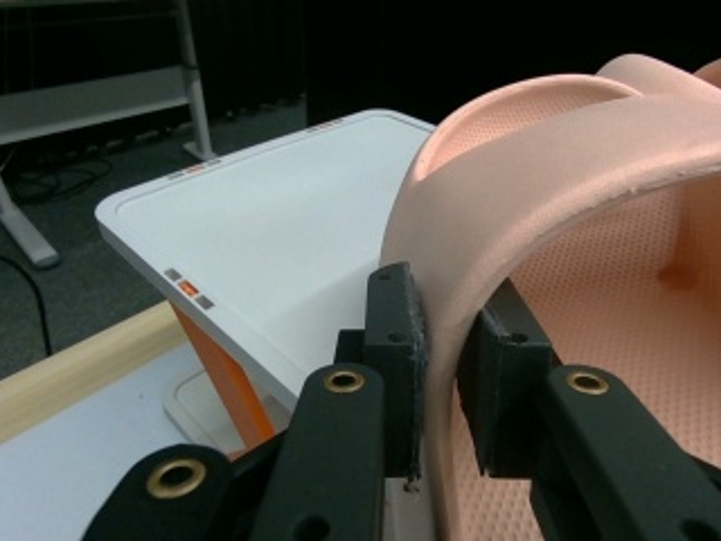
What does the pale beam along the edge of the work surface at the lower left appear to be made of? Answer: Wood
Distance from the slipper near (636, 226) to the surface at (559, 458)? Round it. Answer: around 15 centimeters
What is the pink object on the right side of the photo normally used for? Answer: Wearing on the foot
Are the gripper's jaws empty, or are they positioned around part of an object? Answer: Positioned around part of an object
